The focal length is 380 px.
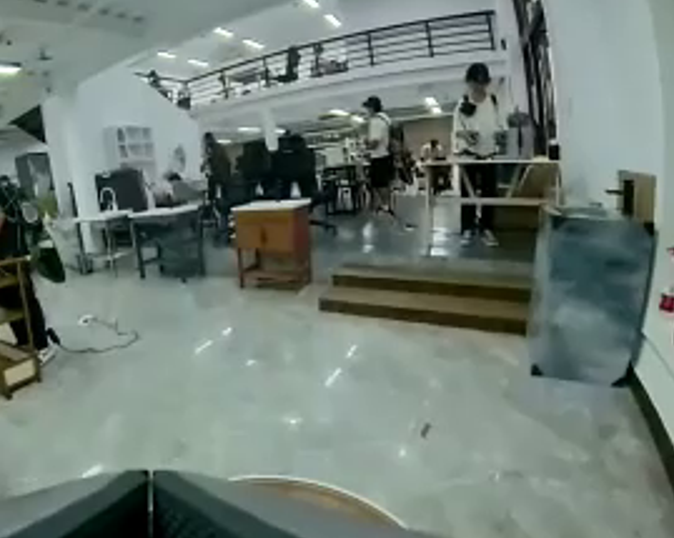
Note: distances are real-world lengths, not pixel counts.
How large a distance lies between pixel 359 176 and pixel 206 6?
3.10 meters

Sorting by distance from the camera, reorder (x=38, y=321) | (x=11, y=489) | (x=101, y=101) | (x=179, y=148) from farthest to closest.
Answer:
1. (x=179, y=148)
2. (x=101, y=101)
3. (x=38, y=321)
4. (x=11, y=489)

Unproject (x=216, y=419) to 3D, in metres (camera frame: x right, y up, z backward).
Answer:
(-0.496, -0.681, -1.582)

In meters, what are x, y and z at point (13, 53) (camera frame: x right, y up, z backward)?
(-3.169, 2.490, -2.739)

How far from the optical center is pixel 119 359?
202.9 centimetres

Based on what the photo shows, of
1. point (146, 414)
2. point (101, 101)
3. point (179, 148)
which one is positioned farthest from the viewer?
point (179, 148)

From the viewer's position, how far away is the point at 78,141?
392.5 centimetres

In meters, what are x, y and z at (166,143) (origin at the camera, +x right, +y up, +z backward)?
(-2.311, 1.866, -4.961)

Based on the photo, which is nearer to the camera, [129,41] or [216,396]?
[216,396]

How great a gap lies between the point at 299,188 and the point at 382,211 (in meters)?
1.89

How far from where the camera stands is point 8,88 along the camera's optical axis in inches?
136.95

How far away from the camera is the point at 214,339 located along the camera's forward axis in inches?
93.62

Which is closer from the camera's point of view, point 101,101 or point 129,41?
point 129,41

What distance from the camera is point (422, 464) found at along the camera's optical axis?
142.3 cm

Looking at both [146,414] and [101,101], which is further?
[101,101]

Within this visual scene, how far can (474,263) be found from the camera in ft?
10.48

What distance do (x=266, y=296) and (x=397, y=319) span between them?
1.09 metres

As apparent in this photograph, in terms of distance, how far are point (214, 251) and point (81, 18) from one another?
8.835ft

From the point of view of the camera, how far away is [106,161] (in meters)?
4.28

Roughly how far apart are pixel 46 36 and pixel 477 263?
4.50m

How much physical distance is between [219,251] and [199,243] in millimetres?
234

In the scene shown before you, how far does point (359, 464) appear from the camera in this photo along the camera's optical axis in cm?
140.4

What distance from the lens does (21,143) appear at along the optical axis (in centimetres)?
432.0
